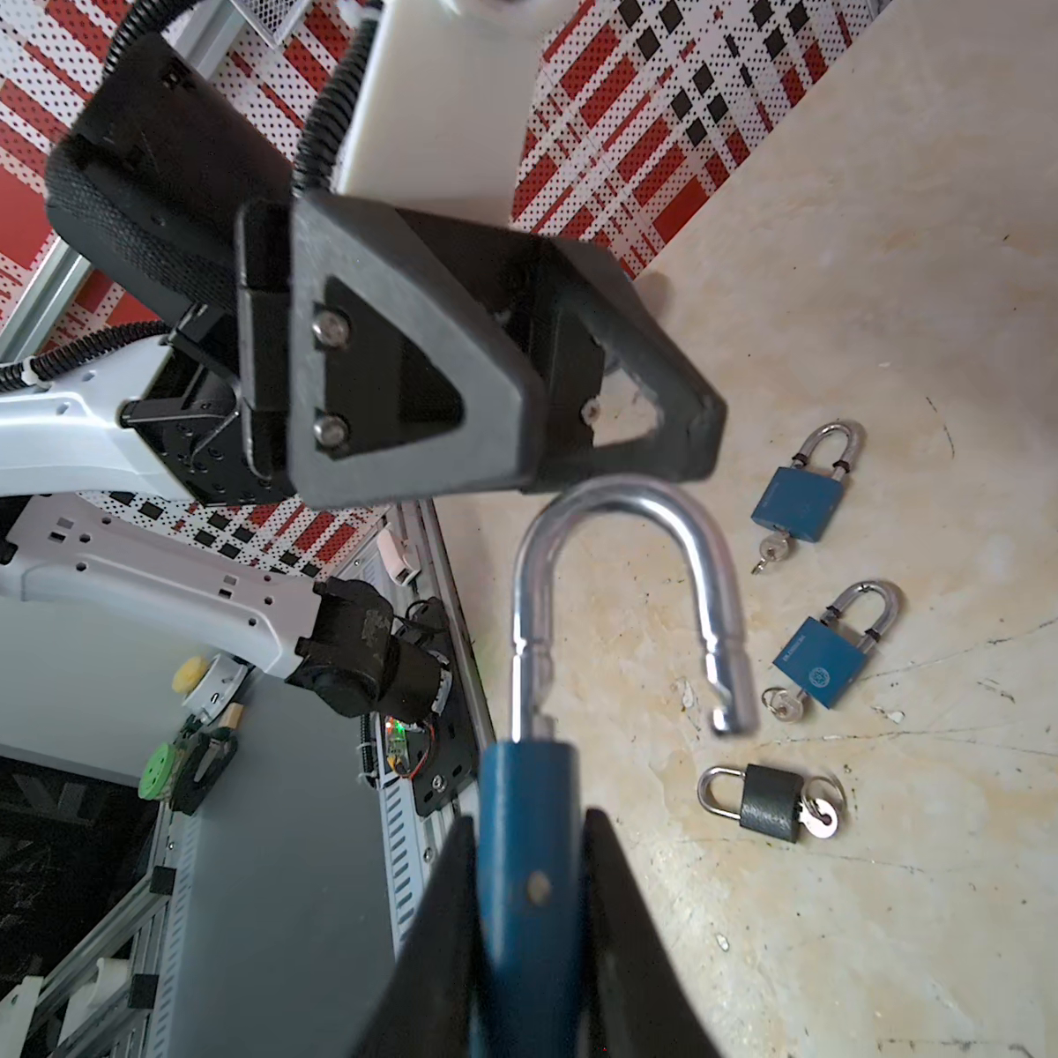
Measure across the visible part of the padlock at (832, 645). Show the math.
Physical span ≈ 7.5 cm
Edge pixels: (800, 687), (884, 581)
Apparent span = √((884 − 800)² + (687 − 581)²) = 135 px
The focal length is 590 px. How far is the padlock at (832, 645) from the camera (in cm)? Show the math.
Depth = focal length × physical span / apparent span = 590 × 7.5 / 135 = 32.8 cm
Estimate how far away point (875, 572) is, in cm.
34.3
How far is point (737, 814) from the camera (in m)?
0.33
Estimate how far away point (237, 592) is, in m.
0.43
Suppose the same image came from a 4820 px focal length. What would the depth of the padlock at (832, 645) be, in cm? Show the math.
Depth = focal length × physical span / apparent span = 4820 × 7.5 / 135 = 267.8 cm
